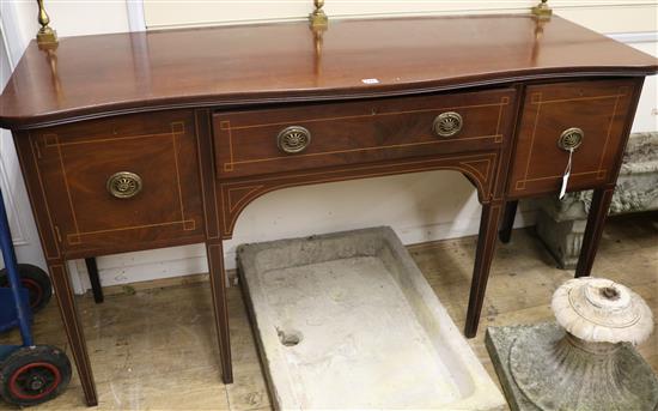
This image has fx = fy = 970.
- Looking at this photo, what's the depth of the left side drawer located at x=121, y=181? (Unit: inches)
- Approximately 86.3 inches.
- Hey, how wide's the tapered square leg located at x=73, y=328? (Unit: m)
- I'd estimate 0.040 meters.
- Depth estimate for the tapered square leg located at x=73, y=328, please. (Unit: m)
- 2.392 meters.
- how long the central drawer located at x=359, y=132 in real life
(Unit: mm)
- 706 millimeters or so.
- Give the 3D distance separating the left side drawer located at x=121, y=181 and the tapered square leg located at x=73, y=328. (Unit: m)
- 0.442 meters
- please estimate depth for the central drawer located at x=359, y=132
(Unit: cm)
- I'd say 228.7 centimeters.
